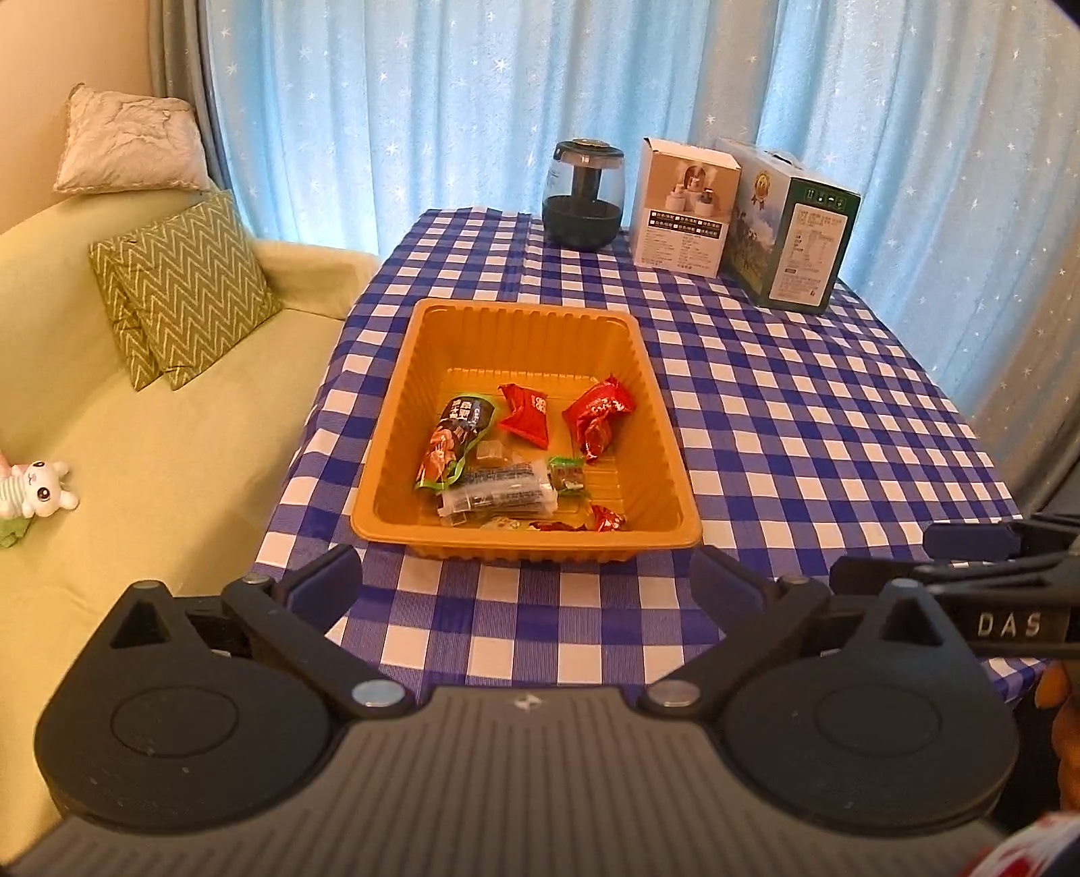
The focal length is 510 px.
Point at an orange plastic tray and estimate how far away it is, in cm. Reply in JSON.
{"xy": [527, 312], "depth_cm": 48.3}
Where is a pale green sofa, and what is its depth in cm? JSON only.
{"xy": [169, 473], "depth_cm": 79.5}
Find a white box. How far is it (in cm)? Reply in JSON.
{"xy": [684, 203], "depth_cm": 66.5}
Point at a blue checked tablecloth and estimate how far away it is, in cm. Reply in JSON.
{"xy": [809, 432], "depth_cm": 48.2}
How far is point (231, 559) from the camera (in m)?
0.739
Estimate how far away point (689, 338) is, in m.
0.590
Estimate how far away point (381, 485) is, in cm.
31.8
